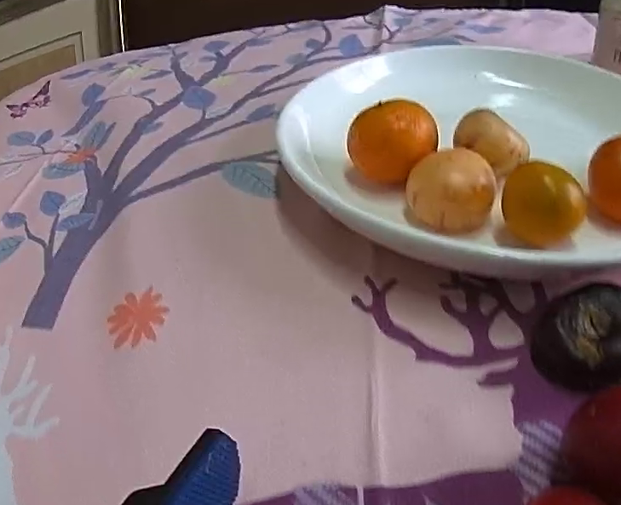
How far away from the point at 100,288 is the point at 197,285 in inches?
2.18

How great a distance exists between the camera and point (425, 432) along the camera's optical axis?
16.8 centimetres

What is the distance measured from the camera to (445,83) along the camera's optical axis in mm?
360

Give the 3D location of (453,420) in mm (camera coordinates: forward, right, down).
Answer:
(170, 48, 58)

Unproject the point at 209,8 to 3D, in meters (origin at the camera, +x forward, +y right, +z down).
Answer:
(1.040, -0.243, -0.520)

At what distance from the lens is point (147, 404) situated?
0.194 metres

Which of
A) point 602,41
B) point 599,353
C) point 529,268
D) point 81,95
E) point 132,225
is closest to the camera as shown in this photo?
point 599,353

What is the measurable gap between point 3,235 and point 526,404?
32.1 centimetres

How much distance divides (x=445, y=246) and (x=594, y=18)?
544 mm

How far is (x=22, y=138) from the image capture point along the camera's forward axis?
0.430m

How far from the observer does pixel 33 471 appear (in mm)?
176

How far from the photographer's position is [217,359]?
0.678 ft

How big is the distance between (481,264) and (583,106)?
21.6 cm

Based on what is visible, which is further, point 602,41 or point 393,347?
point 602,41

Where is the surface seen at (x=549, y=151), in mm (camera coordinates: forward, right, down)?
(294, 144, -65)

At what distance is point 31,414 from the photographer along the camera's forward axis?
19.7 centimetres

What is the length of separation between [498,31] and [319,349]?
431mm

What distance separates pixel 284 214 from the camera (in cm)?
27.4

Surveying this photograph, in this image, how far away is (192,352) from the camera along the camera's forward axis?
211mm

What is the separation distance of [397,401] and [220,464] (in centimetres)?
8.8

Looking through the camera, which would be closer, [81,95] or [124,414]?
[124,414]

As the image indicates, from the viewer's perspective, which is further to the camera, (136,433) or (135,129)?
(135,129)

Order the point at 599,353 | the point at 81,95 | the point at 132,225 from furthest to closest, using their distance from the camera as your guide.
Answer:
the point at 81,95, the point at 132,225, the point at 599,353
